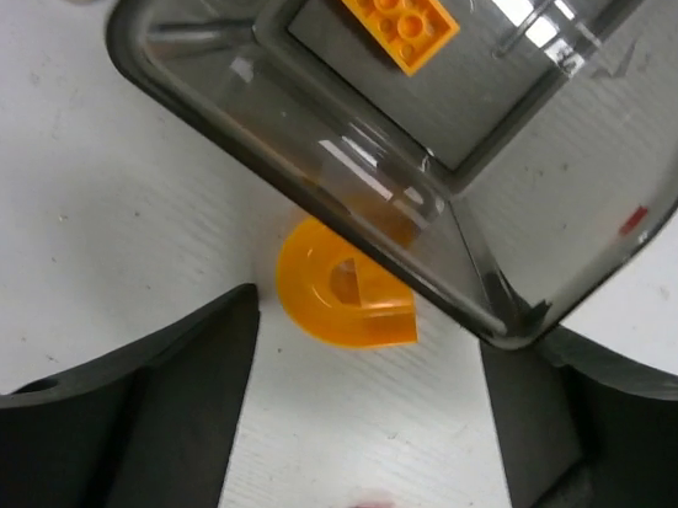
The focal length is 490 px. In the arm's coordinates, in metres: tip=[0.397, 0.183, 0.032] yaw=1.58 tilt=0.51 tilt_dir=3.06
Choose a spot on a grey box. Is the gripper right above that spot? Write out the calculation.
Grey box: pixel (295, 127)
Spot straight below the gripper: (366, 291)
Gap right in the image ≈ -0.012 m
Gap up in the image ≈ 0.056 m
Image right, in the arm's axes = (cos(yaw), sin(yaw)) = (cos(1.58), sin(1.58)) = (-0.009, 1.000)
Image up, in the arm's axes = (-sin(yaw), cos(yaw)) = (-1.000, -0.009)
Move = gap right * image right + gap up * image up = -0.012 * (-0.009, 1.000) + 0.056 * (-1.000, -0.009) = (-0.056, -0.013) m
New position = tip + move = (0.397, 0.183) + (-0.056, -0.013) = (0.341, 0.170) m
Length of the move = sqrt((-0.056)^2 + (-0.013)^2) = 0.057 m
Lined up (within 0.02 m)? 0.057 >= 0.02, so no
